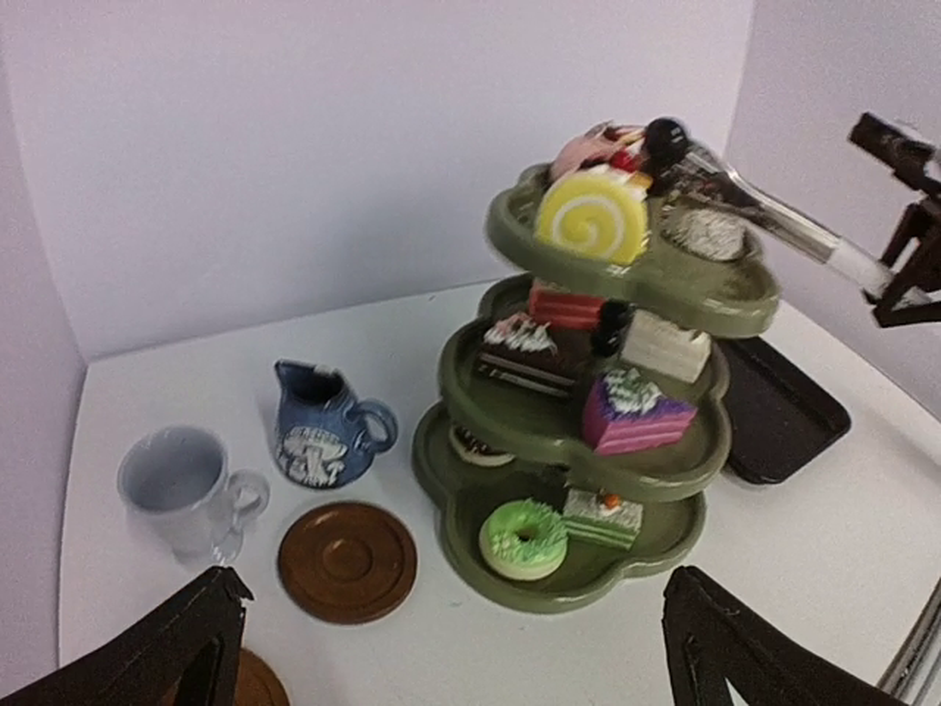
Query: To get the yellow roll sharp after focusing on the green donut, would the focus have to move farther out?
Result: no
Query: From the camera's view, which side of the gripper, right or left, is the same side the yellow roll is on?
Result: right
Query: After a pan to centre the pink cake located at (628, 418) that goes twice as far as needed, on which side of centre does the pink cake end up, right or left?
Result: left
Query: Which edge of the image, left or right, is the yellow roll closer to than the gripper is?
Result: right
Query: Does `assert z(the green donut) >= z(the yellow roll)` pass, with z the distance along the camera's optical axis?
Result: yes
